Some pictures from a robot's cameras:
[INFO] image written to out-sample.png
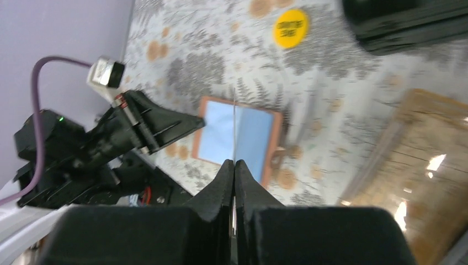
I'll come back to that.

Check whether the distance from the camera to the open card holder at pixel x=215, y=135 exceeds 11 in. yes
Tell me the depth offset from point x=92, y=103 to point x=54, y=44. -4.5 in
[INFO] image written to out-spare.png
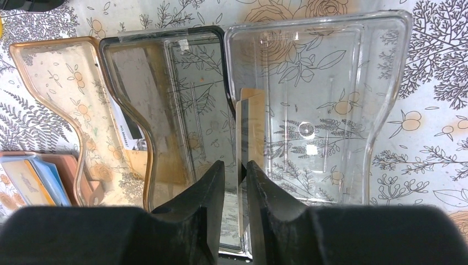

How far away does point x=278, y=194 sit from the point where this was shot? 3.5 in
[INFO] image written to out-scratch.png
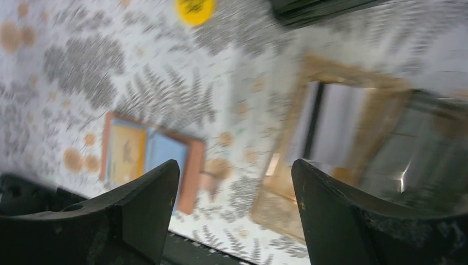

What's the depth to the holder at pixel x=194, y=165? 12.4 in
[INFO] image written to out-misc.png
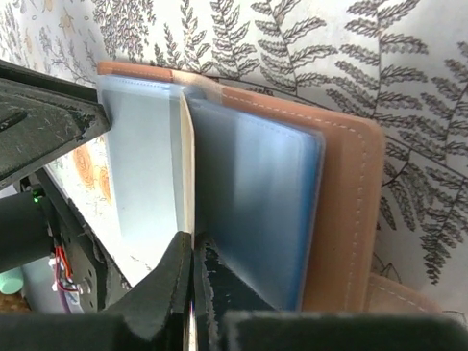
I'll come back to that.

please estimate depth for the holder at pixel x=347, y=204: 4.3 in
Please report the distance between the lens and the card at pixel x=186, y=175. 6.0 in
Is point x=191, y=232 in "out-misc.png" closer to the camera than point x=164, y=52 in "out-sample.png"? yes
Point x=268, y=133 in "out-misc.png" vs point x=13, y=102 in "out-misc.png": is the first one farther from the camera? no
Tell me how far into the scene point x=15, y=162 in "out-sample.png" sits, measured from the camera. 23.5 in
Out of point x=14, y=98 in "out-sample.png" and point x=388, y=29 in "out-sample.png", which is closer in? point x=388, y=29 in "out-sample.png"
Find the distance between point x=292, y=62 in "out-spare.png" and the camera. 6.9 in
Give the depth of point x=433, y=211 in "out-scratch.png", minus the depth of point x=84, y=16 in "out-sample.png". -13.8 in
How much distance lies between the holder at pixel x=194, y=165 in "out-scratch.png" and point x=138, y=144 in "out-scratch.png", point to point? 3.3 in
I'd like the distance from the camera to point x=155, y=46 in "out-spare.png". 7.5 in
